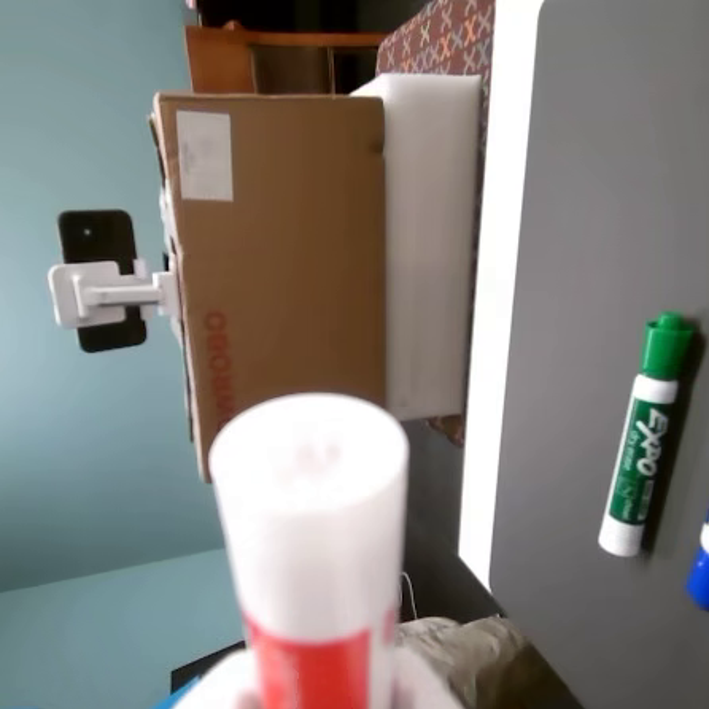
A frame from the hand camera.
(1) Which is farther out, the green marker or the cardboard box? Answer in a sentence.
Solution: Out of the green marker and the cardboard box, the one further from the camera is the cardboard box.
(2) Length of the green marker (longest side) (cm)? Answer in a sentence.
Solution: Along its longest axis, the green marker measures 11.9 cm.
